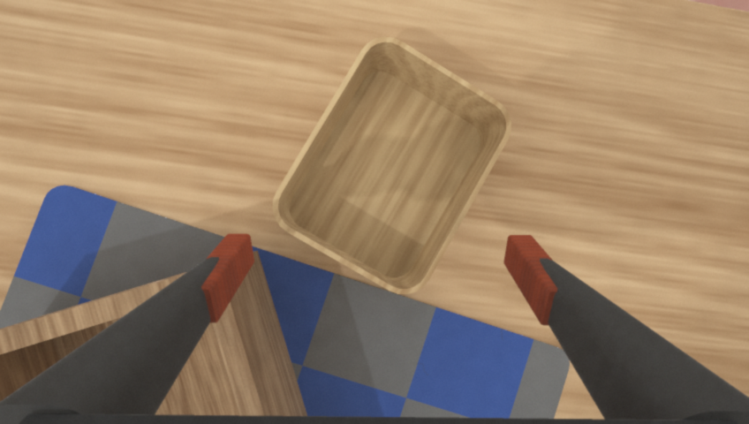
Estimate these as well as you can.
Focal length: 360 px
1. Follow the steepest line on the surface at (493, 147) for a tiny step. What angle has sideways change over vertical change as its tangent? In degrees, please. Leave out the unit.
1
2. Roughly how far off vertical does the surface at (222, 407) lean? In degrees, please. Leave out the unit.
90
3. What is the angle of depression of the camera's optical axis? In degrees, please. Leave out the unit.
85
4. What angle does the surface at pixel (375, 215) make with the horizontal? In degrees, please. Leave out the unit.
0
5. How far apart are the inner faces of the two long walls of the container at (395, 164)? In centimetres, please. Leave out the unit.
7
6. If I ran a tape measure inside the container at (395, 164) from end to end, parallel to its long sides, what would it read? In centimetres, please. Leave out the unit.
10
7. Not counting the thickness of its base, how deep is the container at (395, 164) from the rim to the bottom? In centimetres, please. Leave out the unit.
3
